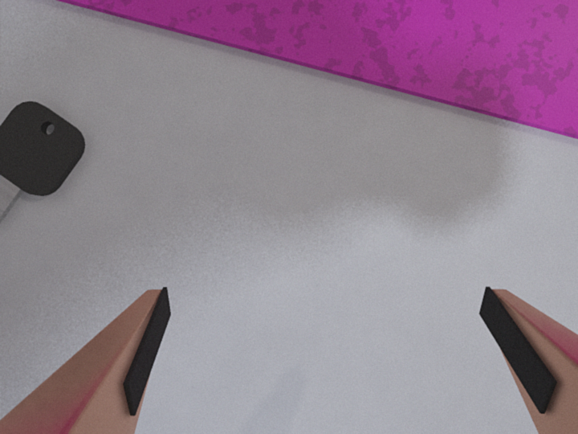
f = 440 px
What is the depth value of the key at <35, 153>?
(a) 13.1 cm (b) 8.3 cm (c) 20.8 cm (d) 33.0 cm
a
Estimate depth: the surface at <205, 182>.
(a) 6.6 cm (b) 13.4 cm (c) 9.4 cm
b
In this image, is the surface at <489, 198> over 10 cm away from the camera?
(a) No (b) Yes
b
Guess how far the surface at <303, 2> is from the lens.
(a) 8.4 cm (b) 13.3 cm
b
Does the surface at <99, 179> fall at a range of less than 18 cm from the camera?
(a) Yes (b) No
a
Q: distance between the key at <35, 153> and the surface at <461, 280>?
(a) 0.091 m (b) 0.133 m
b
